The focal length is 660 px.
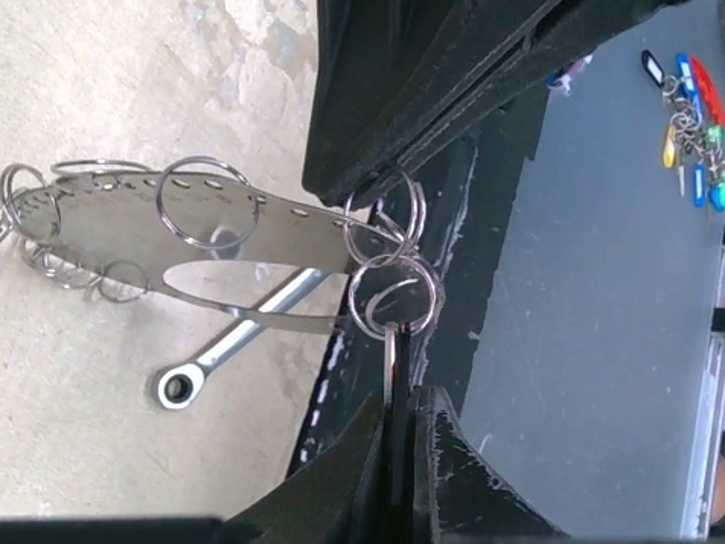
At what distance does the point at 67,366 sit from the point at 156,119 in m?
0.112

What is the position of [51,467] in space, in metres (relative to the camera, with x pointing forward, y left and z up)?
(0.273, 0.122, -0.077)

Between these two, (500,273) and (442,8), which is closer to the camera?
(442,8)

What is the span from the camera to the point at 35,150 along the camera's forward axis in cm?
27.4

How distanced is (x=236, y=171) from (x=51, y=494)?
0.160 metres

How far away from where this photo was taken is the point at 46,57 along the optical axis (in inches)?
10.94

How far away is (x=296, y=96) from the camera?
0.356 metres

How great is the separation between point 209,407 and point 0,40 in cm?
17.2

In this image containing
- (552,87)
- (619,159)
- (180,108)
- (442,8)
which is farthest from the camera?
(619,159)

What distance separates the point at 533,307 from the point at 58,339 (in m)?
0.322

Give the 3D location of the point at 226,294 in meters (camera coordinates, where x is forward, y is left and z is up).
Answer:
(0.328, 0.065, -0.011)

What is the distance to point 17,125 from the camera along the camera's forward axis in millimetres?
270

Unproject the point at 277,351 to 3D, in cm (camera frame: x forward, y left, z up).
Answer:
(34.2, 4.2, -4.1)

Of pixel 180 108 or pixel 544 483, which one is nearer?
pixel 180 108

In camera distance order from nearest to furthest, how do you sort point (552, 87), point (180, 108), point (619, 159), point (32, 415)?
point (32, 415) < point (180, 108) < point (552, 87) < point (619, 159)

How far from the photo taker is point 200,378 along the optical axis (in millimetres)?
308

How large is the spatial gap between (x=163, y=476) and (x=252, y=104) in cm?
18.1

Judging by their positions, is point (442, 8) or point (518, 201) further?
point (518, 201)

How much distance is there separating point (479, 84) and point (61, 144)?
0.697 feet

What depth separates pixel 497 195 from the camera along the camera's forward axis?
17.96 inches

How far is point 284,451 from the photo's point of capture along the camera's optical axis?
1.127ft

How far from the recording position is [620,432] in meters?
0.564

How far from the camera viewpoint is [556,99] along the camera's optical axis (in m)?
0.510
